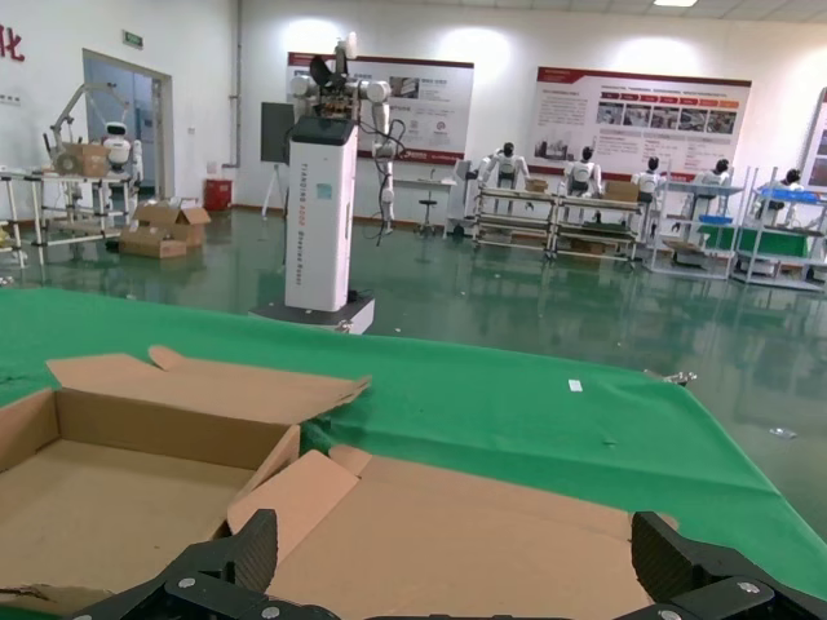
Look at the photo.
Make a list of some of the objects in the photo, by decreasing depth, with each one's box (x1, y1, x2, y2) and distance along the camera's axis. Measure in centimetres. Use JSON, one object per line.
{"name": "red box", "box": [203, 180, 233, 211], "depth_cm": 681.4}
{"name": "metal workbench", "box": [472, 187, 554, 257], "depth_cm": 655.3}
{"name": "wall poster board", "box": [287, 53, 474, 165], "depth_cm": 654.2}
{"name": "white humanoid robot", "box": [478, 142, 530, 216], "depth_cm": 642.8}
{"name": "white humanoid robot", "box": [563, 146, 602, 222], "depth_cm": 637.8}
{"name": "wall poster board", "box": [527, 67, 751, 181], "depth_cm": 627.3}
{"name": "metal workbench", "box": [552, 195, 645, 267], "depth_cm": 618.1}
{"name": "white humanoid robot", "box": [672, 159, 731, 231], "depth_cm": 612.1}
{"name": "white humanoid robot", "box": [632, 156, 664, 236], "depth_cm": 611.9}
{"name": "metal workbench", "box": [646, 172, 747, 280], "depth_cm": 603.5}
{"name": "white humanoid robot", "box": [755, 168, 804, 227], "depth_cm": 595.7}
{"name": "green exit sign", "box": [123, 30, 143, 49], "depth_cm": 550.6}
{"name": "metal workbench", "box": [0, 170, 133, 265], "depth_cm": 458.3}
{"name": "white humanoid robot", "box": [252, 35, 404, 333], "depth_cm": 257.8}
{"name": "open cardboard box", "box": [0, 347, 370, 614], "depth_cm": 43.1}
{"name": "open cardboard box", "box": [227, 447, 650, 620], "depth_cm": 36.8}

